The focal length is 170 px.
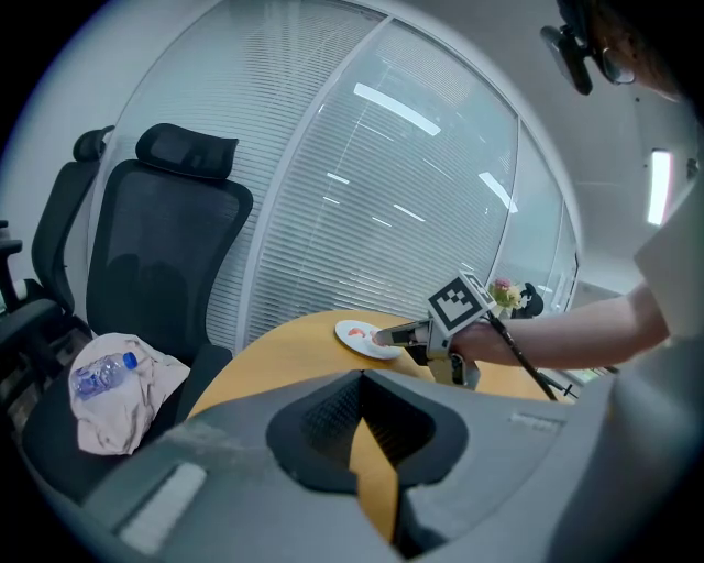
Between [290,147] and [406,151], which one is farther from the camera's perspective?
[406,151]

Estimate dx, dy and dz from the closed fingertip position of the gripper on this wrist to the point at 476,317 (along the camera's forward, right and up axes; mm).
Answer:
(60, 138, 13)

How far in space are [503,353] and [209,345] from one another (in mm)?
553

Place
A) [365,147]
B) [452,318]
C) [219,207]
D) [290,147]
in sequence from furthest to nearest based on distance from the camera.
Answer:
[365,147] → [290,147] → [219,207] → [452,318]

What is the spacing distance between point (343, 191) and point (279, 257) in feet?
1.049

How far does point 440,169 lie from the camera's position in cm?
57.2

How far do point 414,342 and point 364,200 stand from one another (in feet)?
1.641

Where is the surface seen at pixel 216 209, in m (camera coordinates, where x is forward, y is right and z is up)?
(0.362, -0.387, 0.208)

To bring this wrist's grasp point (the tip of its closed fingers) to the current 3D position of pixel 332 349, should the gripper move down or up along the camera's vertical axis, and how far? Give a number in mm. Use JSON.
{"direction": "down", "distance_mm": 65}

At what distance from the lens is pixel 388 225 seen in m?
0.594

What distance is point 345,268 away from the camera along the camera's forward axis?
1.985 feet

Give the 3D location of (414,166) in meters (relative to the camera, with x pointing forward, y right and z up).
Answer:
(0.550, 0.233, 0.459)

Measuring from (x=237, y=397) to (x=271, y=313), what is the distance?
1.644 ft

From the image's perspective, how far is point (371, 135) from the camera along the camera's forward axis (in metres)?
0.489

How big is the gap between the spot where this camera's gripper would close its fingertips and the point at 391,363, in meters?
0.224

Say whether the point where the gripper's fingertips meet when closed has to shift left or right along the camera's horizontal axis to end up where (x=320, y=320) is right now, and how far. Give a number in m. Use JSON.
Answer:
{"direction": "left", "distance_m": 0.088}

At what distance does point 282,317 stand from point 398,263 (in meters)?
0.501

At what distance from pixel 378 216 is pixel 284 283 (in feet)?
1.384

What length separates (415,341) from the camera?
241mm

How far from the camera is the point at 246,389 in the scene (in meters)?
0.145

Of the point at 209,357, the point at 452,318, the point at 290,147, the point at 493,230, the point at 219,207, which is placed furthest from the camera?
the point at 493,230

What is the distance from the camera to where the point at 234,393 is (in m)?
0.133

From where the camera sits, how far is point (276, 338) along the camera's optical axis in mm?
258

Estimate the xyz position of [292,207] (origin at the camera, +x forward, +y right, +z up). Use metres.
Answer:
(0.510, -0.210, 0.257)

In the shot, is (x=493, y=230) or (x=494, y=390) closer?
(x=494, y=390)

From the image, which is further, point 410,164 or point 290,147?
point 410,164

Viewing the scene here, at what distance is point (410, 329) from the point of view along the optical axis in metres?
0.245
